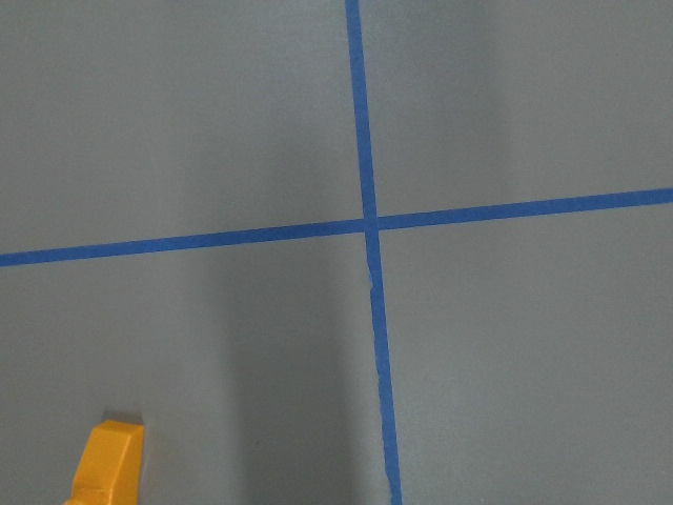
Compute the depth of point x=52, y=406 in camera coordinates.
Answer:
38.1 cm
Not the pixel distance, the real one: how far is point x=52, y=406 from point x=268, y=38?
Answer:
33.0 cm
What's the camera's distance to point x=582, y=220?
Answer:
33.4 cm
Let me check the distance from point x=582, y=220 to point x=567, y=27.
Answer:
13.3 cm
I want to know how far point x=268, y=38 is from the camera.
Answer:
36.0 cm
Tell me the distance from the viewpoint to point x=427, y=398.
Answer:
34.7 cm
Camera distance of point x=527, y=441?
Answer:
33.9 cm
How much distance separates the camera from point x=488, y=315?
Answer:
34.2 cm
